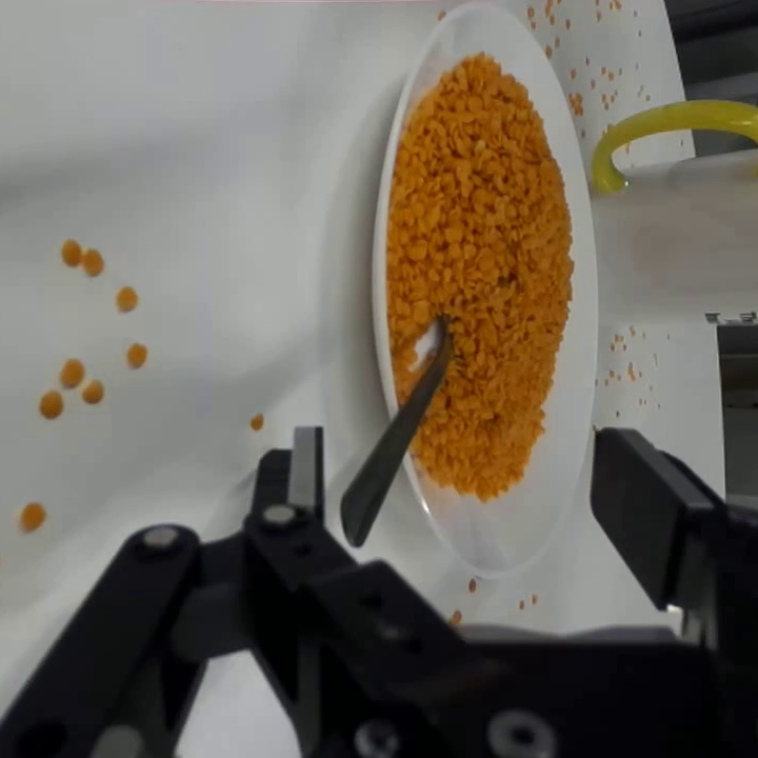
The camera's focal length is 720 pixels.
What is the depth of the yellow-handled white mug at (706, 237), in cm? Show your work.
Actual span ≈ 10.1 cm
Edge pixels: (700, 100), (710, 323)
Span in pixels = √((710 − 700)² + (323 − 100)²) = 223 px
Distance from the camera = focal length × actual span ÷ span in pixels = 720 × 10.1 ÷ 223 = 32.6 cm
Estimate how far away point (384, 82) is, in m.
0.207
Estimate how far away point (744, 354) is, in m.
2.447
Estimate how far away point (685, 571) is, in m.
0.126
